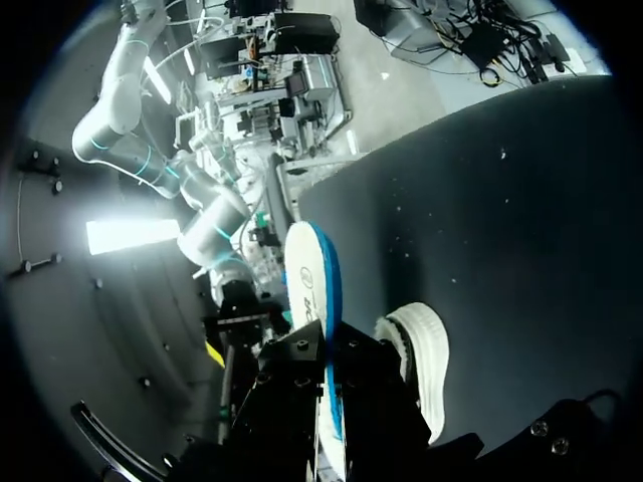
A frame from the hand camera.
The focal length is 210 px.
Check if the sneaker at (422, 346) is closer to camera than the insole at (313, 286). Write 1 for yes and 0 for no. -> 0
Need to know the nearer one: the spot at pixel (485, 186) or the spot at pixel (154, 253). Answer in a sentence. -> The spot at pixel (485, 186) is the nearer one.
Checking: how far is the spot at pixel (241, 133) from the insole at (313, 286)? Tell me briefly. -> ~3.78 meters
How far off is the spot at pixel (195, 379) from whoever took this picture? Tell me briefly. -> Around 2.64 meters.
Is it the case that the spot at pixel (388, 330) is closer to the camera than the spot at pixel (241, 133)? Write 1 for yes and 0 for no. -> 1
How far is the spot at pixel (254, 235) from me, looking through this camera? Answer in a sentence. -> The camera is 4.99 meters from the spot at pixel (254, 235).
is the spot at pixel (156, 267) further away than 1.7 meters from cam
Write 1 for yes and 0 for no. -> 1
